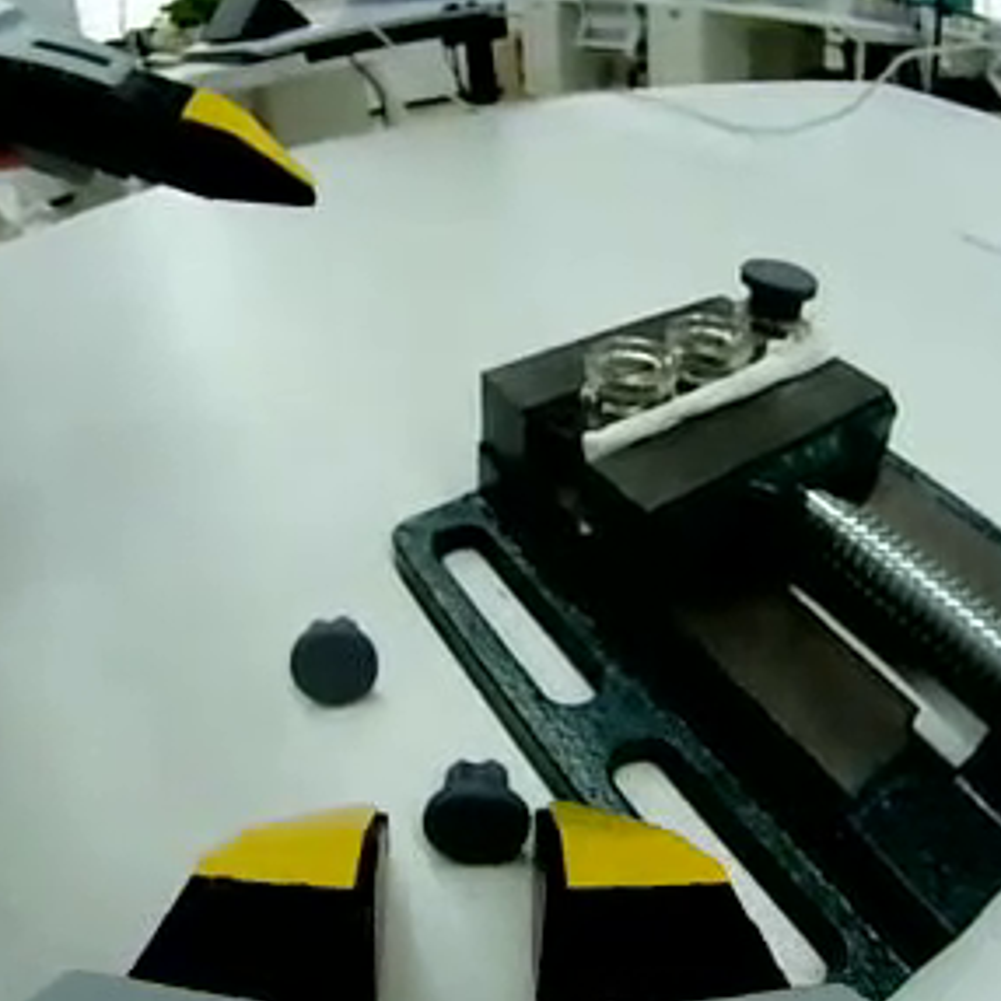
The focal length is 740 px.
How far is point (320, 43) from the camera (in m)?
0.602
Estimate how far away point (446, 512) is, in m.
0.189
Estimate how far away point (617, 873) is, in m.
0.084
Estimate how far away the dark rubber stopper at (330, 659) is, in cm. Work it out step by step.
Physical size ≈ 1.8 cm
Edge pixels: (304, 633), (366, 695)
Size in pixels = √((366 - 304)² + (695 - 633)²) = 88 px
Depth = focal length × physical size / size in pixels = 740 × 1.8 / 88 = 15.1 cm
